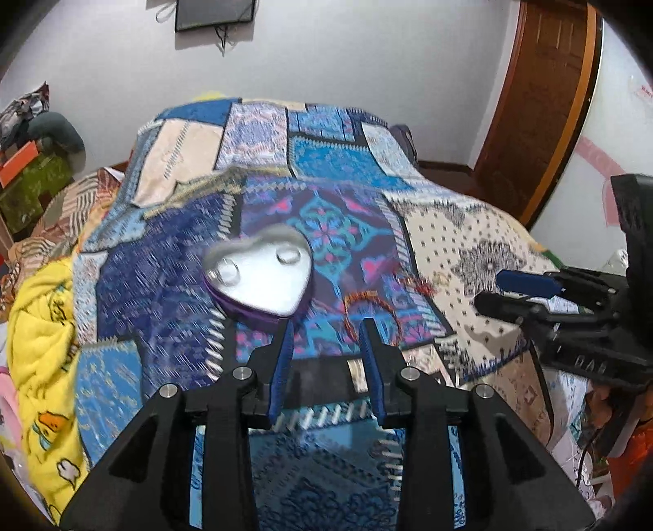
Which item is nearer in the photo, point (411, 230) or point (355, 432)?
point (355, 432)

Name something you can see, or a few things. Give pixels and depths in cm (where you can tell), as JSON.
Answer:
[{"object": "heart-shaped jewelry box", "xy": [261, 278], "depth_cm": 20.4}, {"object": "wooden door", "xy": [543, 98]}, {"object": "patchwork bedspread", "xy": [192, 294], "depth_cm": 20.6}, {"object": "yellow blanket", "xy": [37, 347]}]

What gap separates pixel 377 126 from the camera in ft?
2.312

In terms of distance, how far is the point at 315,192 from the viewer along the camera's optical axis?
315mm

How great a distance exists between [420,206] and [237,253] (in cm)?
26.3

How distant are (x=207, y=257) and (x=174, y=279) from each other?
0.050 m

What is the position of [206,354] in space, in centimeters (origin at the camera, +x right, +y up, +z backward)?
(-9.5, -7.2, -17.3)

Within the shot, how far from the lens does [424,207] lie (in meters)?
0.341

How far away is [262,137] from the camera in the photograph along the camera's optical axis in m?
0.557

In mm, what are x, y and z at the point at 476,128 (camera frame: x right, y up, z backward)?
(1288, 1166, -1652)

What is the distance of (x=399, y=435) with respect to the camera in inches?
5.65

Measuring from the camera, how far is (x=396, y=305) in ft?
0.796

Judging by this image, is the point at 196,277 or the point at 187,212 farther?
the point at 187,212

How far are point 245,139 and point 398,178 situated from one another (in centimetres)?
38.4

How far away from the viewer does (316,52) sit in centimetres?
101.0

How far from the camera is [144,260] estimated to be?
0.216 metres

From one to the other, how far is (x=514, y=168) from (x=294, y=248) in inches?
80.48

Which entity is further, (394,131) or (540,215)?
(394,131)
